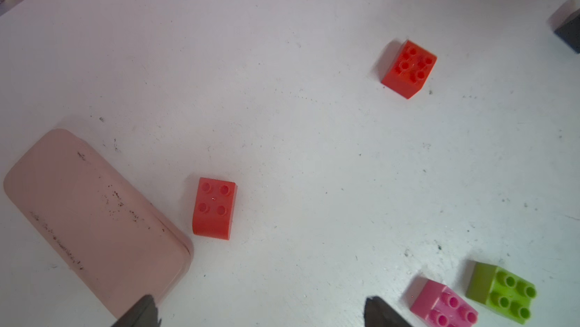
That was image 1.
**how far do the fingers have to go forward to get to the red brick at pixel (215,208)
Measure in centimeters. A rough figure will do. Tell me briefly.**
Still 10 centimeters.

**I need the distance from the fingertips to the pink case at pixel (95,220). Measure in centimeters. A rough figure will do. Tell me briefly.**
Something like 16 centimeters.

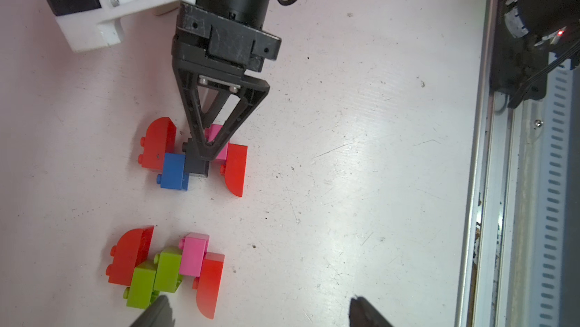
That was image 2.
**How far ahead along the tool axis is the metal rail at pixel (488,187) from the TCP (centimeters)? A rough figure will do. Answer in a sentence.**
The metal rail at pixel (488,187) is 19 centimeters ahead.

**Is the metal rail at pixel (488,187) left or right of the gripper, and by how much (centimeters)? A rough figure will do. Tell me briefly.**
Maybe 29 centimeters right.

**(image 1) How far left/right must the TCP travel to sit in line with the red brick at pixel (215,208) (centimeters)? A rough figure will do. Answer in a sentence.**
My estimate is 4 centimeters left.

